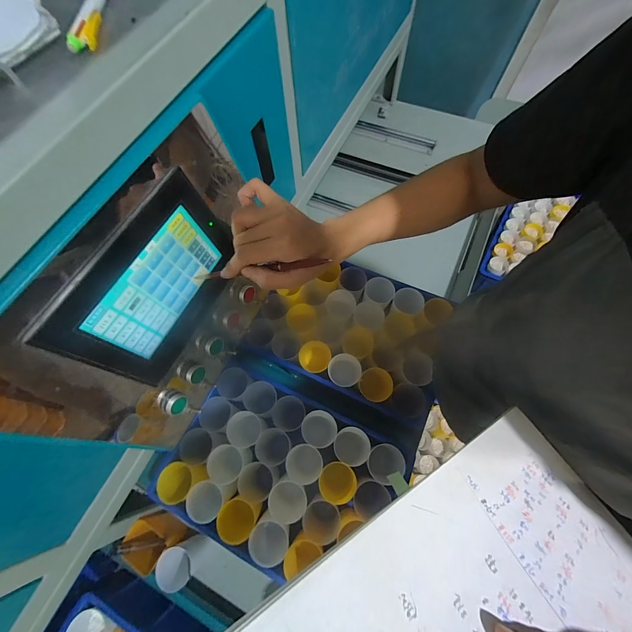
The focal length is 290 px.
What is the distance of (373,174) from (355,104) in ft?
0.710

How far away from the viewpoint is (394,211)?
33.7cm

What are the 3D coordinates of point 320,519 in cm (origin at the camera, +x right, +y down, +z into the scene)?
(0.8, 37.6, 54.0)

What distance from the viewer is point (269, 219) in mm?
286

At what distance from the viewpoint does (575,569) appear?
0.196 metres

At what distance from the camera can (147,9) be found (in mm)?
285

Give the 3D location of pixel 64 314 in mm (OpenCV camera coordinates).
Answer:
(-212, -1, 246)

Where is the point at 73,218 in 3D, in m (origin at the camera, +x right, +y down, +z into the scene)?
(-0.209, -0.083, 0.251)

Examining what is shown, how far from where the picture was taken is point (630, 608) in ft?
0.621

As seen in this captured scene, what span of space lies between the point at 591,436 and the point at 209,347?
1.329 feet

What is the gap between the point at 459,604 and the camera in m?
0.167

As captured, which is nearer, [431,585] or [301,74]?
[431,585]

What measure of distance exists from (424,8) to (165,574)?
1698 millimetres

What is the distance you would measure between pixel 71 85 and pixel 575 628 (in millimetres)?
539

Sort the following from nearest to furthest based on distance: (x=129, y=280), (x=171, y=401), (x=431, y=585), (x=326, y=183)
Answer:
(x=431, y=585) → (x=129, y=280) → (x=171, y=401) → (x=326, y=183)

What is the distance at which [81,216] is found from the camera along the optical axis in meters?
0.253

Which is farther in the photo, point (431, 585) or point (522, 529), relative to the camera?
point (522, 529)

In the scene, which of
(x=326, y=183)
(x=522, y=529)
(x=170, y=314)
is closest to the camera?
(x=522, y=529)

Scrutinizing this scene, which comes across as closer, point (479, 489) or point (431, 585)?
point (431, 585)

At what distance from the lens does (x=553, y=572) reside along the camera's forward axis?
0.628 feet

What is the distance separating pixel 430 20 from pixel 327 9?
0.866 meters

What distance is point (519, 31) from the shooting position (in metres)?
0.985

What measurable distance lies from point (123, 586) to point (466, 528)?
2.056 ft
